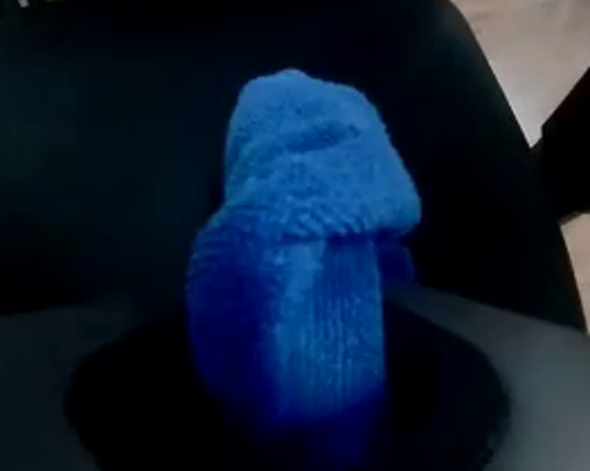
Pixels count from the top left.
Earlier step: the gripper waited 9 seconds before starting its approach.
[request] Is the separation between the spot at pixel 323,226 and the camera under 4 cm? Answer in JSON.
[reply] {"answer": false}
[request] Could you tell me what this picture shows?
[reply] A bunched-up, fuzzy blue fabric item with a ribbed section, possibly a rolled sock, sits on a dark surface.
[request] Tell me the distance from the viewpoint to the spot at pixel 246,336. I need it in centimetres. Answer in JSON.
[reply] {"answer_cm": 7.6}
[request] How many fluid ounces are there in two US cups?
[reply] Two US cups hold 16 US fluid ounces.
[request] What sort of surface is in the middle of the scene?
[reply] A smooth, very dark, almost black surface
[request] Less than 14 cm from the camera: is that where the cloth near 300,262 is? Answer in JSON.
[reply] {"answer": true}
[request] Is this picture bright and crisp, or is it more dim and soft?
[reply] It is dim and rather soft, with large areas lost in deep shadow.
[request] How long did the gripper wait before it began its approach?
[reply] It waited 9 seconds.
